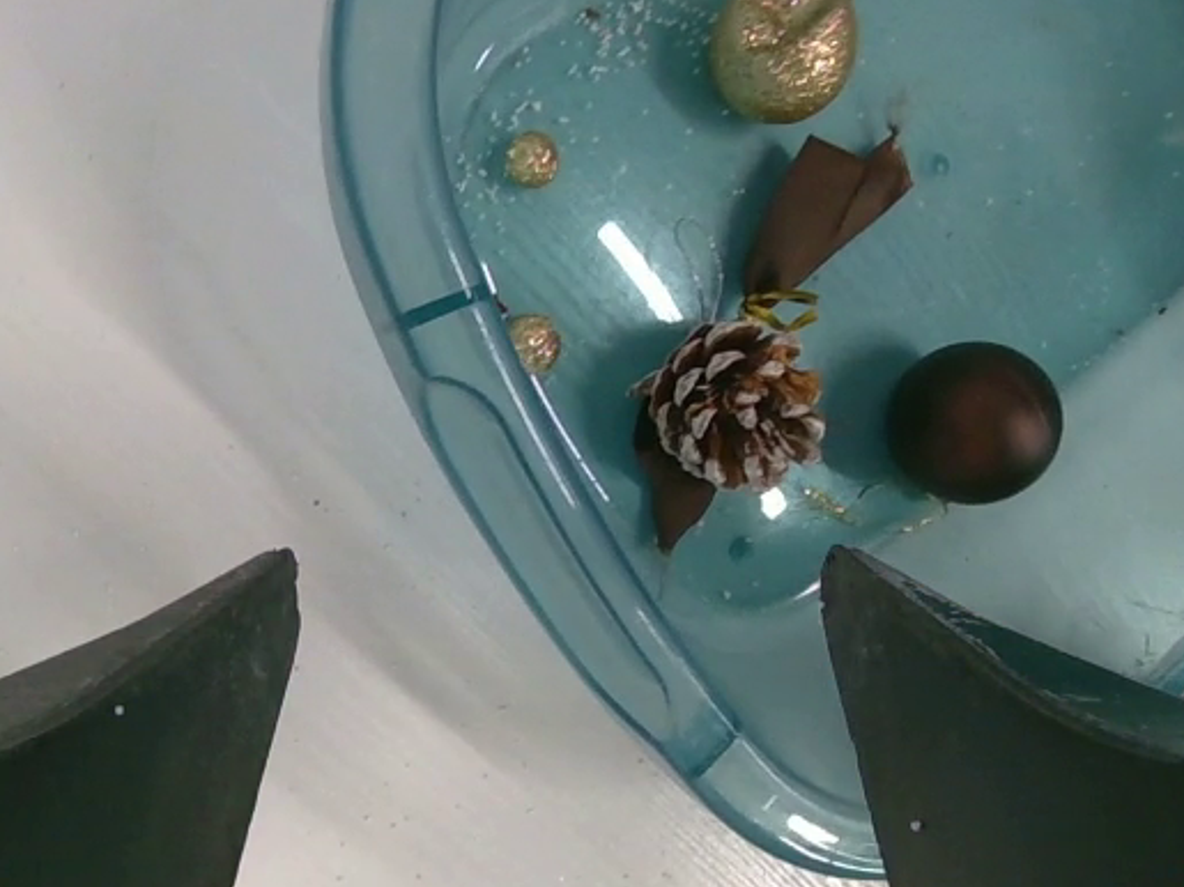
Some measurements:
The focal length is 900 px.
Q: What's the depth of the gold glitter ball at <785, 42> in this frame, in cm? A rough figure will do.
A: Roughly 23 cm from the viewpoint.
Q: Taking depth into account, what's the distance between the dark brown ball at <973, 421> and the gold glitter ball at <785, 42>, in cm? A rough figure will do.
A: I get 11 cm.
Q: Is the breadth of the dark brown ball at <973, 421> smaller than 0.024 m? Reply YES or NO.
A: NO
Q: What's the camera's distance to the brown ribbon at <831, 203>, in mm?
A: Maybe 247 mm.
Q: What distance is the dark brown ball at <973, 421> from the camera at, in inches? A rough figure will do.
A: The camera is 10 in from the dark brown ball at <973, 421>.
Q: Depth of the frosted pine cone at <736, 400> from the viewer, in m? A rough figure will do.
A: Roughly 0.22 m.
